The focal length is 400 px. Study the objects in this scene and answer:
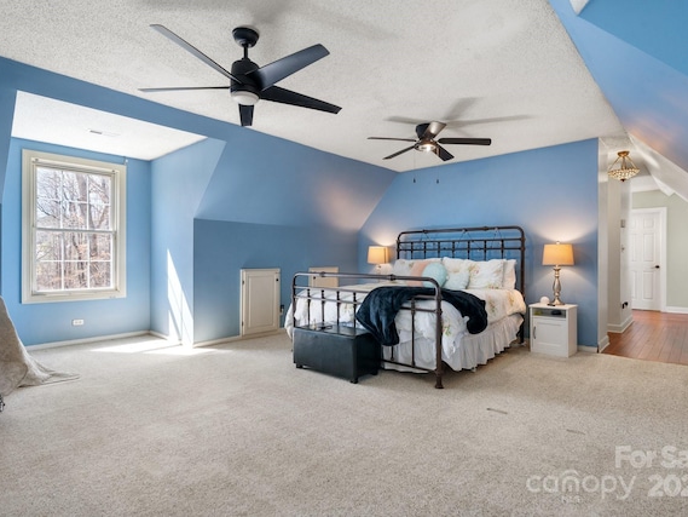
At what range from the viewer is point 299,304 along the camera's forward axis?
464 cm

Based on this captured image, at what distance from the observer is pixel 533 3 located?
2.25m

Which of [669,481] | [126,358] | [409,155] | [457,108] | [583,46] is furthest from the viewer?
[409,155]

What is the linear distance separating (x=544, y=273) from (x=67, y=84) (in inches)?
217

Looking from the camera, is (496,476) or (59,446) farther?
(59,446)

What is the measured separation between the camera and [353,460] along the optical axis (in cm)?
226

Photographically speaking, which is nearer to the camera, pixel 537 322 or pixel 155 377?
pixel 155 377

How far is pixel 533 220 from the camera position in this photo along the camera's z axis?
5294 millimetres

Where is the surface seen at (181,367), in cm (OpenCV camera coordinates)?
(-171, 115, 426)

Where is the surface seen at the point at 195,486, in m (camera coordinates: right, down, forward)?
(-0.76, 1.16, 2.05)

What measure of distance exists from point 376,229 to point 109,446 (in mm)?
5344

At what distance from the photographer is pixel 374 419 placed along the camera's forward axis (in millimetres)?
2826

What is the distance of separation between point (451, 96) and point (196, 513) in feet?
11.6

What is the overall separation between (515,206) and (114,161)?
5616 mm

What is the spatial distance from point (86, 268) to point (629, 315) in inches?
330

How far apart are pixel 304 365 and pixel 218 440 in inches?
60.7

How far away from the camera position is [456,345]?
3476 mm

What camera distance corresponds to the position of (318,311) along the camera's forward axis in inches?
180

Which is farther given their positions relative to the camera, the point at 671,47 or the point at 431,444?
the point at 431,444

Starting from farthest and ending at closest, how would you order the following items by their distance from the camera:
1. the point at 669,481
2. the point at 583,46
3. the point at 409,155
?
the point at 409,155
the point at 583,46
the point at 669,481

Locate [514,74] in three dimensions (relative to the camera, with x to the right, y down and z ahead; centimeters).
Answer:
(135, -145, 311)

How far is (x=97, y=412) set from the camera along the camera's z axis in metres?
3.06

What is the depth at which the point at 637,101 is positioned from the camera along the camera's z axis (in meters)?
2.66
